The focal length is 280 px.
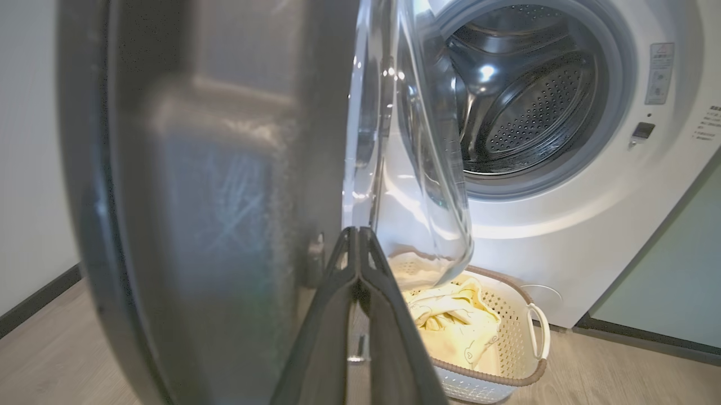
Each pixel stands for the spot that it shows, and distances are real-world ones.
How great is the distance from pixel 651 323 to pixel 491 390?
0.40 metres

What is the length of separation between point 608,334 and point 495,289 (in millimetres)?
321

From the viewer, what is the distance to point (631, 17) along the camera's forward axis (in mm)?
308

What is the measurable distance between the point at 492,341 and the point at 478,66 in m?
0.46

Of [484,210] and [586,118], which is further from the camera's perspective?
[484,210]

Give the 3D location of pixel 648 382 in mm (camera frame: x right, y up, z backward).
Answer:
(605, -388, -529)

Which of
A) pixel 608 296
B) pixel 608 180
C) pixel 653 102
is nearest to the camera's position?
pixel 653 102

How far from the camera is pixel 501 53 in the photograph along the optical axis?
1.252 feet

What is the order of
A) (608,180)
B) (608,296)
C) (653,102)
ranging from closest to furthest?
(653,102)
(608,180)
(608,296)

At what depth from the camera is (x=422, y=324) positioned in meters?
0.55

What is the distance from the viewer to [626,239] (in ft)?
1.46

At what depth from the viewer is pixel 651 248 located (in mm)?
439

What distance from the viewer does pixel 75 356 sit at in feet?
1.83

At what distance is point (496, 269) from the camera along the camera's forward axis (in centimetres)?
57.0

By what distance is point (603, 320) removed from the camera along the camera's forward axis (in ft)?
1.83

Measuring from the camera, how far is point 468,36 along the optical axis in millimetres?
380

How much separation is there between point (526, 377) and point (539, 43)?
49.9 centimetres

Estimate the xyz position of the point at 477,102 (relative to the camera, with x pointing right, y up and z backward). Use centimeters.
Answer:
(18.6, 14.7, -42.7)

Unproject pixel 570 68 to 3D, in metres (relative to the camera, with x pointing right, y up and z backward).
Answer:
(0.286, 0.172, -0.360)

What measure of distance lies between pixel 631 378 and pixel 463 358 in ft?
1.38

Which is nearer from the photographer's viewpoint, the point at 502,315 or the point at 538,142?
the point at 538,142

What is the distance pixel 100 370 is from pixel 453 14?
0.92 m

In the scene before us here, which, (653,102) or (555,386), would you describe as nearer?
(653,102)
